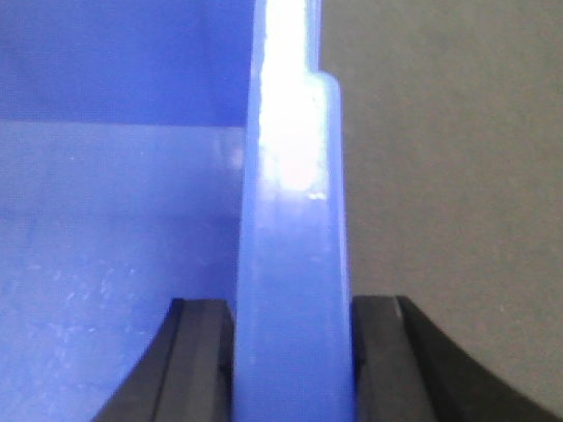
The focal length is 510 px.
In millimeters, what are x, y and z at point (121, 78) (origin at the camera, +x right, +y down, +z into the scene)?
(-84, -70, 270)

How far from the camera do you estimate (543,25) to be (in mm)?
582

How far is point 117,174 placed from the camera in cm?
30.5

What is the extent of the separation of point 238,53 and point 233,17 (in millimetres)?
17

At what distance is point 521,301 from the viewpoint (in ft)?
1.331

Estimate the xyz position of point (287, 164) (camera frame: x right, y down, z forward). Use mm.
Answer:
(1, -10, 114)

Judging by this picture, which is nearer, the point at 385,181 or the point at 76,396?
the point at 76,396

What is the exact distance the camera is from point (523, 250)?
1.409ft

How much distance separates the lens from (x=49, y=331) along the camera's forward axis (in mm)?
261

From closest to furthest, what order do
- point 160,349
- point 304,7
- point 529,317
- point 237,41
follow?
point 160,349, point 304,7, point 237,41, point 529,317

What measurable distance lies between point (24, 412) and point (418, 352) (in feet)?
0.723

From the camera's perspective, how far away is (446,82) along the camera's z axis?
0.533 meters

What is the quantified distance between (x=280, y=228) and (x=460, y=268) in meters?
0.346

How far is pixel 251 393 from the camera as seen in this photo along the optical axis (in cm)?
9.6

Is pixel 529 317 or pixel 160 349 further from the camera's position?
pixel 529 317

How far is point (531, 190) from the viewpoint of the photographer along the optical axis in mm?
461

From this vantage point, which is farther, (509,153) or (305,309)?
(509,153)

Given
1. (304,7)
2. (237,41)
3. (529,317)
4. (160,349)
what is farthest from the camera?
(529,317)

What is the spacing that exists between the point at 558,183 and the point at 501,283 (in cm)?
12.4

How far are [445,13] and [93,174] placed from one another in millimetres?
465

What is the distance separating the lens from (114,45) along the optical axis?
250 millimetres

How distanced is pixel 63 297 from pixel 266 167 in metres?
0.194

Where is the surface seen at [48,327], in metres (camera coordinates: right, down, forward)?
(-0.117, 0.058, 0.262)
